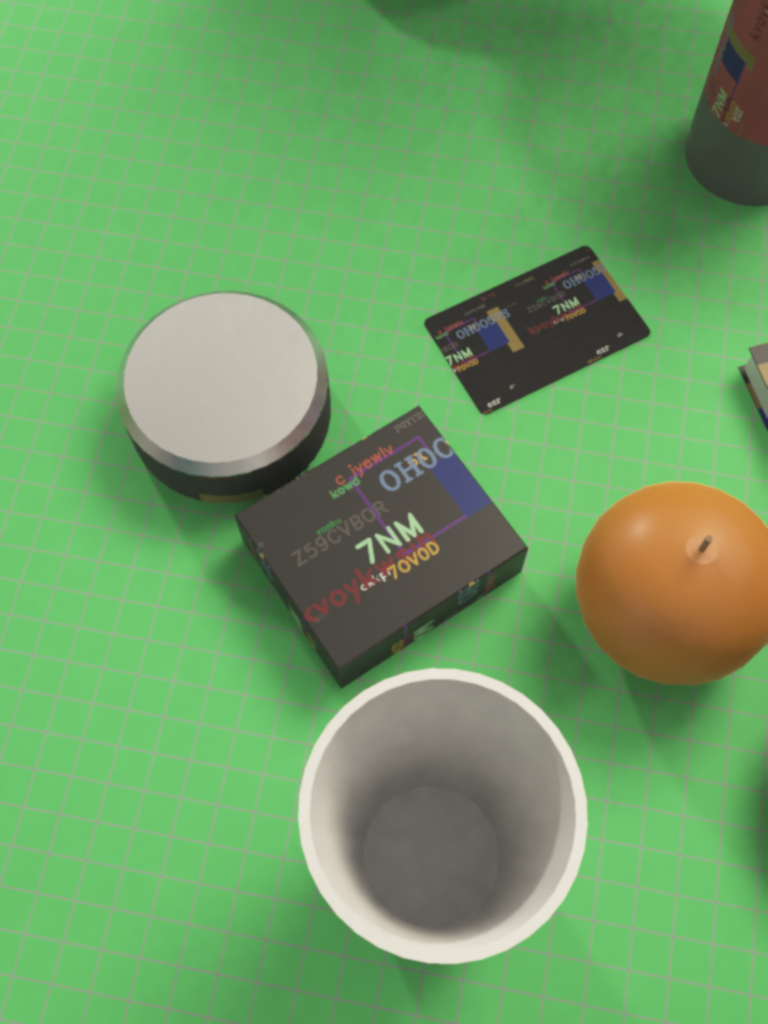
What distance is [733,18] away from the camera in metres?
0.464

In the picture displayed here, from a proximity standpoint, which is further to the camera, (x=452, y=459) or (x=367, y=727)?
(x=452, y=459)

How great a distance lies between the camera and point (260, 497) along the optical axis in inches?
18.50

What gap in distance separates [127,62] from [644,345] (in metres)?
0.290

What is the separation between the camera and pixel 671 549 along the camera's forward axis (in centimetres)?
39.2

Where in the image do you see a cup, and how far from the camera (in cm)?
(442, 816), 42.0 cm

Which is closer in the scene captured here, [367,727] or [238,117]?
[367,727]

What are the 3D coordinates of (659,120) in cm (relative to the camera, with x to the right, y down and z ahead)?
(13.2, -18.7, 55.0)

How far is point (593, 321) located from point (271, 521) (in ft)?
0.570

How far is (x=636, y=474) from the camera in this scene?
0.478m

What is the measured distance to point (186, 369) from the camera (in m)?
0.459

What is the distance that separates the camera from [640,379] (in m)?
0.495

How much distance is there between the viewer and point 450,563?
433 millimetres

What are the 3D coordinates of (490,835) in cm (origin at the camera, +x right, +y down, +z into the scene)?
(3.9, 11.7, 41.8)

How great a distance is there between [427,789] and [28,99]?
0.381m

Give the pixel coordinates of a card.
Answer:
(536,329)

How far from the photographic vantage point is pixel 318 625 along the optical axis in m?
0.424

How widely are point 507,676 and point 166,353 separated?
0.186 m
